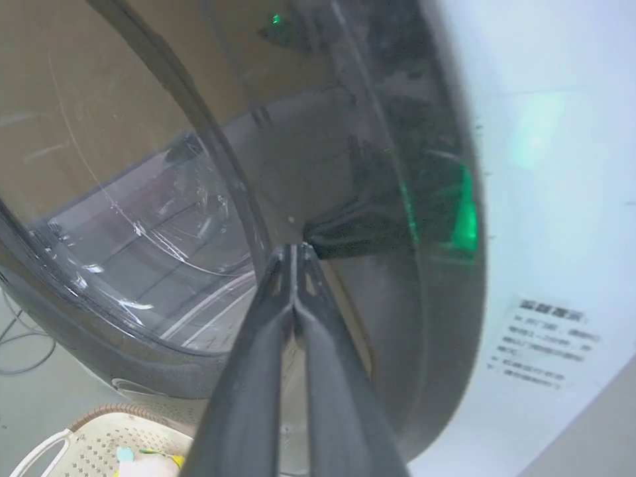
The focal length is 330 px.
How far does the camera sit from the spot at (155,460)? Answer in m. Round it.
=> 0.38
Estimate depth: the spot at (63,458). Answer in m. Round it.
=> 0.39
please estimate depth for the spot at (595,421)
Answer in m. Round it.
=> 0.56
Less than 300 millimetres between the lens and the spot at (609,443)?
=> nope
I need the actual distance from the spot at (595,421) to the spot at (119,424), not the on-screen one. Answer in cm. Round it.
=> 76
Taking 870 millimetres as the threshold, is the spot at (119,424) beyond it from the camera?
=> nope
